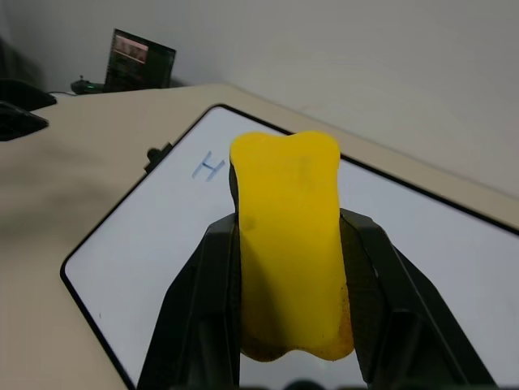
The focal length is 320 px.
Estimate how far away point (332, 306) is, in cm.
8.2
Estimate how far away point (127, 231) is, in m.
0.25
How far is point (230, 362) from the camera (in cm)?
6.6
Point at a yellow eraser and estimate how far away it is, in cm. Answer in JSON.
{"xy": [294, 292], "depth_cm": 8.2}
